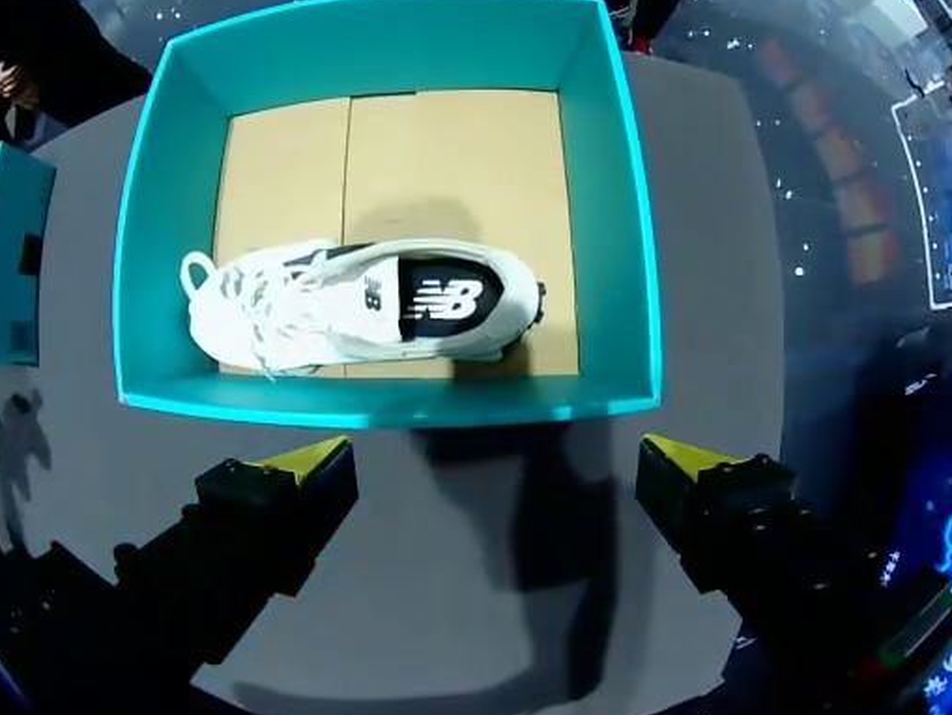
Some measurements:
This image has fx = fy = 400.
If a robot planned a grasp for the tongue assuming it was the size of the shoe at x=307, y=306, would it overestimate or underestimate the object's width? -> Overestimate.
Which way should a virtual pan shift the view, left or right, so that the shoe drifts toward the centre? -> Left.
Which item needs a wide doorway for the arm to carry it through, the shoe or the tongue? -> The shoe.
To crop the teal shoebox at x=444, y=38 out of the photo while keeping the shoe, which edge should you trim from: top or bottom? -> Top.
